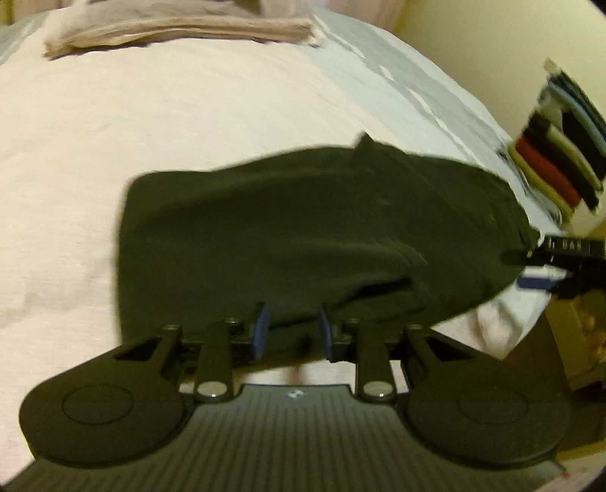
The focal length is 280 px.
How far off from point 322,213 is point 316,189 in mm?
30

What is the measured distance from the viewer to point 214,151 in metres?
0.31

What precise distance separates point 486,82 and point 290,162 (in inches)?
72.38

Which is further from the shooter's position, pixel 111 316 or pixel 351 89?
pixel 351 89

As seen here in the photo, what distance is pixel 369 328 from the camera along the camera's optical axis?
0.10 meters

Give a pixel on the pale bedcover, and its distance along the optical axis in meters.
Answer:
(113, 133), 0.286 meters

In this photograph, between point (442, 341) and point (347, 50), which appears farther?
point (347, 50)

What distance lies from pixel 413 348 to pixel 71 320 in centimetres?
23.7

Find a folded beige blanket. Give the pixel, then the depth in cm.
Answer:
(182, 27), 47.7 cm

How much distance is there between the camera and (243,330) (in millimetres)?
104

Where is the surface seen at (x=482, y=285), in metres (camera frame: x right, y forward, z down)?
(0.221, 0.289, 0.049)

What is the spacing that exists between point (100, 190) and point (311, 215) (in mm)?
224

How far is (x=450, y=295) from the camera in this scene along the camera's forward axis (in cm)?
26.6

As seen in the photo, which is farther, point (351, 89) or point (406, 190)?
point (351, 89)

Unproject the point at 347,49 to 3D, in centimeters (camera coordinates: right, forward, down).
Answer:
(14.7, 72.4, -61.6)

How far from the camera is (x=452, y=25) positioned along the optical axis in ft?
4.21

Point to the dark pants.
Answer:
[303,231]

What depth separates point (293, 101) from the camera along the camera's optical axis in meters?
0.43

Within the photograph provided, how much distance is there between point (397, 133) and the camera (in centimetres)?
46.8

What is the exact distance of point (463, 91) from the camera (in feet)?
2.83
